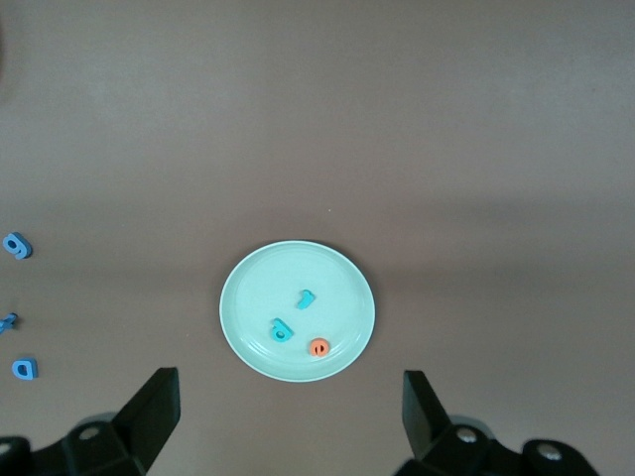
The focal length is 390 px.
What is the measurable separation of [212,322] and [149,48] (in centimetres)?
34.8

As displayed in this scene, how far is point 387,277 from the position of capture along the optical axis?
0.499 metres

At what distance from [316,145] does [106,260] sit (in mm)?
314

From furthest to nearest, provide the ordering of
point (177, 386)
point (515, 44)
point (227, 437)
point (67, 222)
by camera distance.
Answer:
point (227, 437)
point (67, 222)
point (515, 44)
point (177, 386)

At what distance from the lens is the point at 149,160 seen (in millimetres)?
468

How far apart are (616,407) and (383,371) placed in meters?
0.333

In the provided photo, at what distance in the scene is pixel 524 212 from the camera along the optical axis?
471 millimetres

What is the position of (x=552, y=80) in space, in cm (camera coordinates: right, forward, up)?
(26.3, 43.1, 18.0)

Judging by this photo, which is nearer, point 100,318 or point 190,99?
point 190,99

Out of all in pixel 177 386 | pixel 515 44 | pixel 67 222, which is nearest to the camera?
pixel 177 386

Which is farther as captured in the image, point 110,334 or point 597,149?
point 110,334

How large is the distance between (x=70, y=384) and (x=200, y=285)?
0.859 ft

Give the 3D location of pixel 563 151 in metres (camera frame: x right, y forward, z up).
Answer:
(0.288, 0.450, 0.105)

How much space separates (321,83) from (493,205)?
254 millimetres

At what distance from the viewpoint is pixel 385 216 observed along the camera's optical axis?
1.567 feet

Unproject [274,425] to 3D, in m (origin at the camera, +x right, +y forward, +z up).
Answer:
(-0.068, 0.567, -0.277)

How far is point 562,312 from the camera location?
50.3cm

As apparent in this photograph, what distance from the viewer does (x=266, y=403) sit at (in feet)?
1.827

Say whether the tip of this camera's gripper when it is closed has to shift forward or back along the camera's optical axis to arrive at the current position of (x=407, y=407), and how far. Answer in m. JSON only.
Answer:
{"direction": "back", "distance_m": 0.021}

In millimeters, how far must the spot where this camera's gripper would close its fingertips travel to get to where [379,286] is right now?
350

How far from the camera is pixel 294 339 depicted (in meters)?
0.523

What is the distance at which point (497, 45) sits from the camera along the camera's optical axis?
1.387 ft

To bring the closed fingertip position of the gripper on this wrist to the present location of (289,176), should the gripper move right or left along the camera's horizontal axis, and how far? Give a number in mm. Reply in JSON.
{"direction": "left", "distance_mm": 26}

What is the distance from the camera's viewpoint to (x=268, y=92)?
0.443m

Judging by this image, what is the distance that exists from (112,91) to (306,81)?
22.8 cm

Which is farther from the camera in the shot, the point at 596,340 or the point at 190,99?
the point at 596,340

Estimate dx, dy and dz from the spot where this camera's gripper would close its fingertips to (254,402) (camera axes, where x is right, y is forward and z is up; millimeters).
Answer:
(-84, 393, -177)
